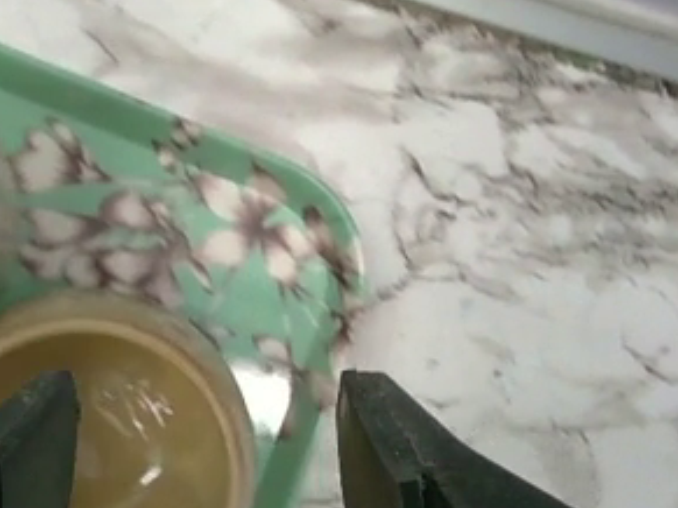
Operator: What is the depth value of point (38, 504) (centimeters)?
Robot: Around 11.4 centimeters.
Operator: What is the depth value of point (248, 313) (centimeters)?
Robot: Around 33.4 centimeters.
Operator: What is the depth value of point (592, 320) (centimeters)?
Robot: Around 37.1 centimeters.
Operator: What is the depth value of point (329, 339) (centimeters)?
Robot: Around 33.3 centimeters.
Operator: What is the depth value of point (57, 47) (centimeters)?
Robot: Around 32.9 centimeters.
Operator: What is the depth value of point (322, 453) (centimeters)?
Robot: Around 34.0 centimeters.
